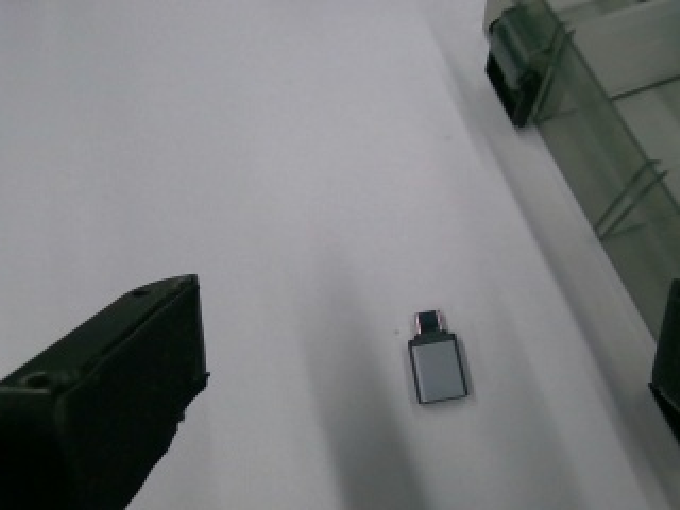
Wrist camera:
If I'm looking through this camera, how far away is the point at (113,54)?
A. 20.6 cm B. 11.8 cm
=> A
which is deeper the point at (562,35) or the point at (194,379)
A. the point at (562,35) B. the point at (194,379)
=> A
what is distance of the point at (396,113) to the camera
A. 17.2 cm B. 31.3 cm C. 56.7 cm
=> A
